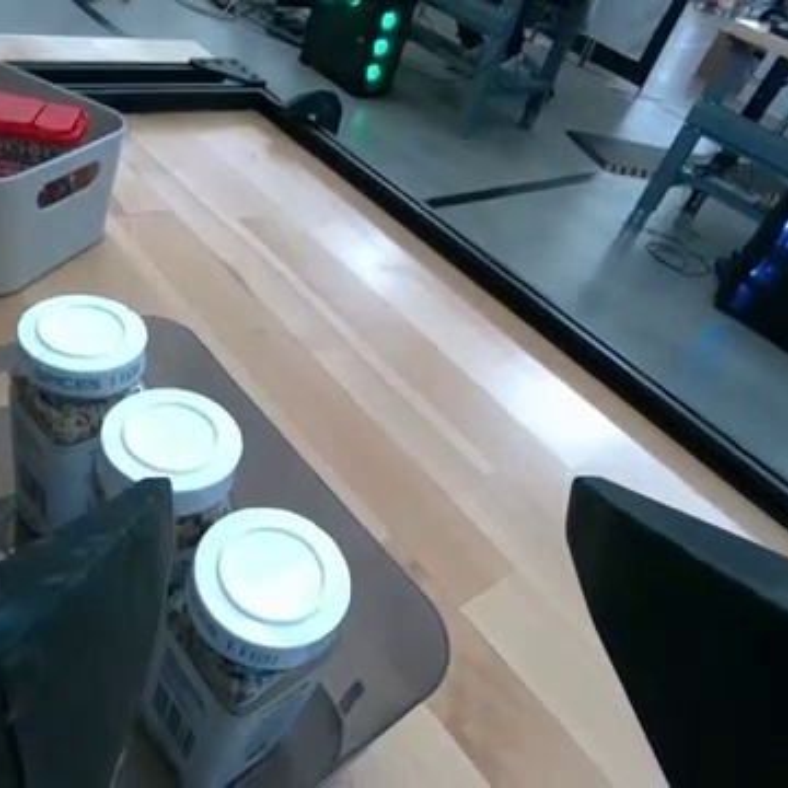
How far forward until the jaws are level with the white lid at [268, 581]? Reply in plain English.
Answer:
In the pointing direction, the distance still to close between the jaws and the white lid at [268, 581] is 70mm.
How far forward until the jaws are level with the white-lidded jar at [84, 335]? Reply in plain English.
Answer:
In the pointing direction, the distance still to close between the jaws and the white-lidded jar at [84, 335] is 148mm.
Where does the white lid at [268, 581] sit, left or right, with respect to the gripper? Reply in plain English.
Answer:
Compared with the jaws, the white lid at [268, 581] is off to the left.
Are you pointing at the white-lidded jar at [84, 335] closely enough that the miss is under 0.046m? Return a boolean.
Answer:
False
